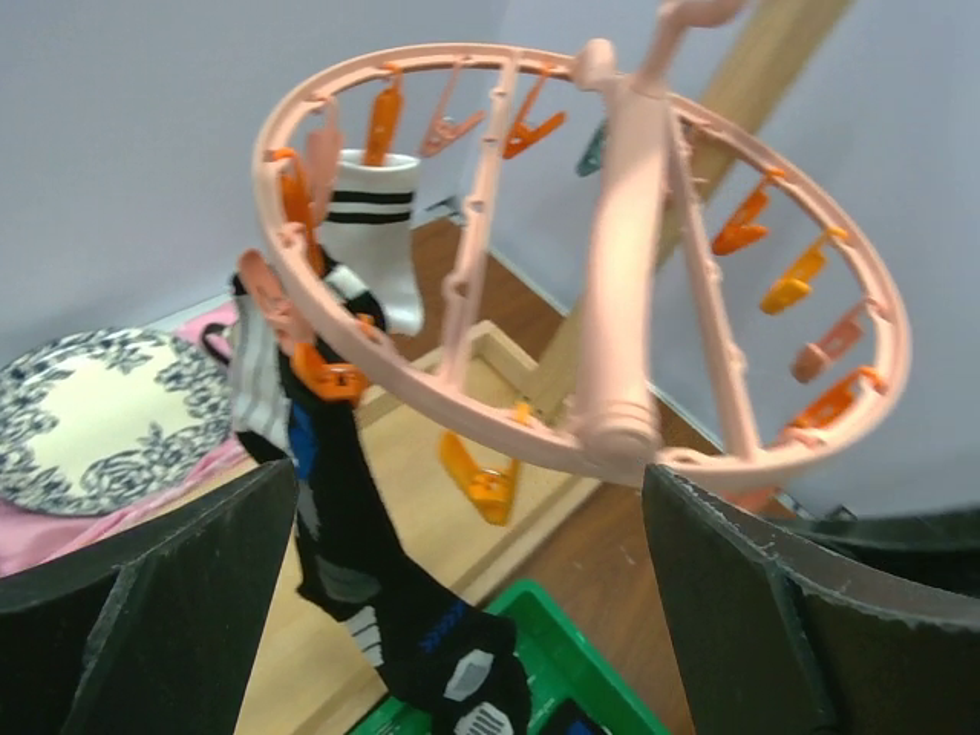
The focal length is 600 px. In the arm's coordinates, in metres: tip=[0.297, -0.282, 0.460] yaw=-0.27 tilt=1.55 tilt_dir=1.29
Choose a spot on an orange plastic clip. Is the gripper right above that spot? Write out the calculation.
Orange plastic clip: pixel (740, 230)
Spot straight below the gripper: below the picture
Offset right in the picture ≈ 0.199 m
Offset up in the picture ≈ 0.259 m
Picture right, in the arm's axes = (cos(yaw), sin(yaw)) = (cos(-0.27), sin(-0.27)) = (0.964, -0.267)
Picture up, in the arm's axes = (-sin(yaw), cos(yaw)) = (0.267, 0.964)
Move = offset right × picture right + offset up × picture up = 0.199 × (0.964, -0.267) + 0.259 × (0.267, 0.964) = (0.261, 0.197) m
Goal = tip + move = (0.297, -0.282) + (0.261, 0.197) = (0.558, -0.085) m
Distance to move = √(0.261² + 0.197²) = 0.327 m
Lined up (within 0.02 m)? 0.327 ≥ 0.02, so no
